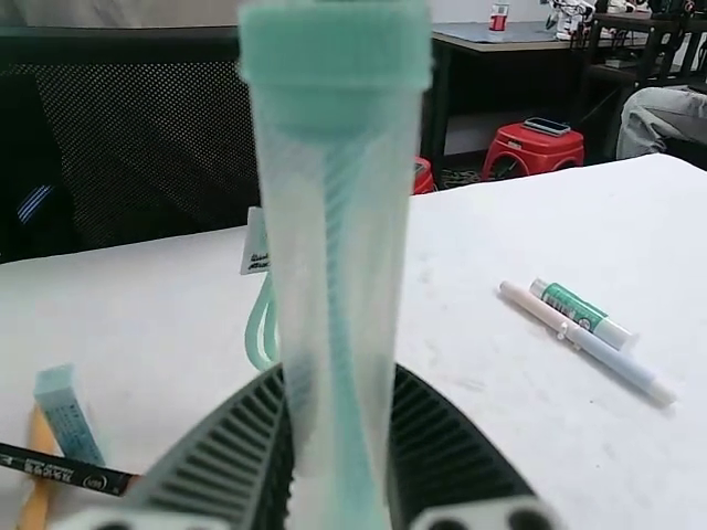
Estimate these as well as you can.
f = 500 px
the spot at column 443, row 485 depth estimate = 11 centimetres
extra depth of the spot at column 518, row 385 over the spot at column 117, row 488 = 5 centimetres
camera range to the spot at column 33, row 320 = 40 centimetres
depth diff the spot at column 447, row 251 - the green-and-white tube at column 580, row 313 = 9 centimetres
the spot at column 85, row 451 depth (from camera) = 26 centimetres
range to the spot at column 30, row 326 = 39 centimetres
